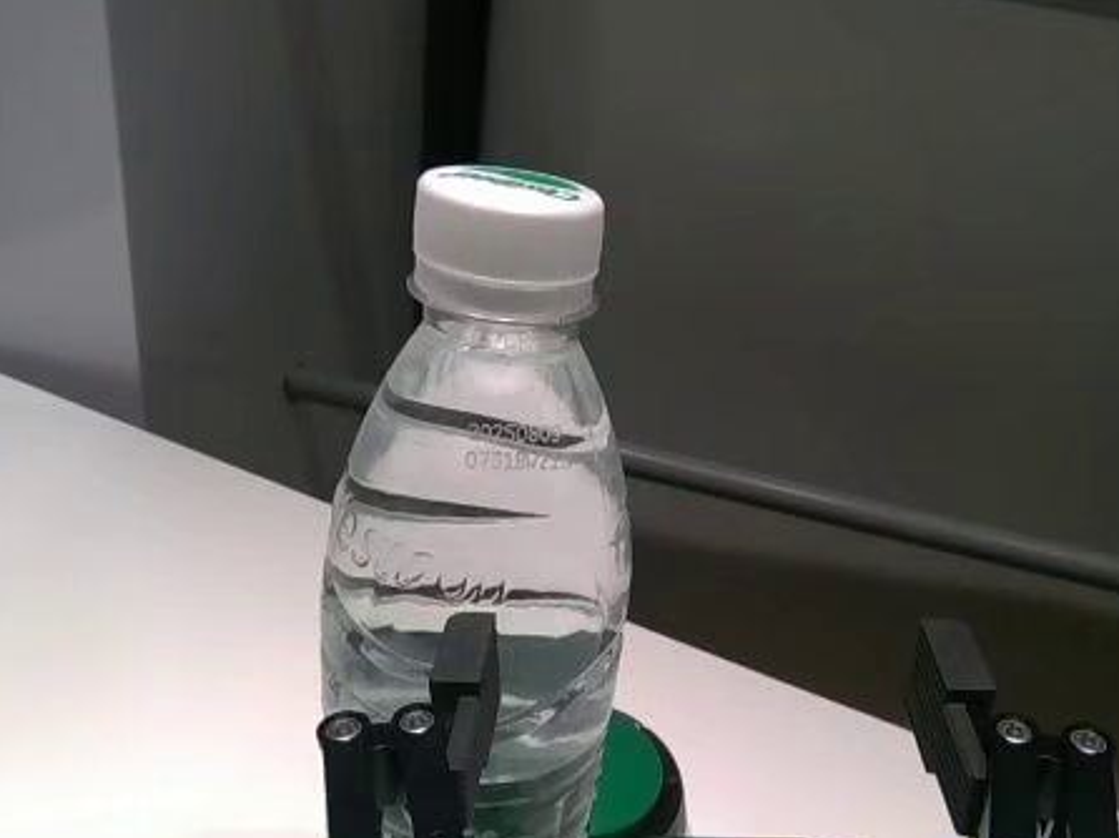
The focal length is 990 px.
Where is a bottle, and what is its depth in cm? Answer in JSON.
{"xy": [480, 487], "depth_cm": 16.4}
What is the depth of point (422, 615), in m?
0.169
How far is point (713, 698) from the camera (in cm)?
41.1
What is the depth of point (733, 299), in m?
0.798
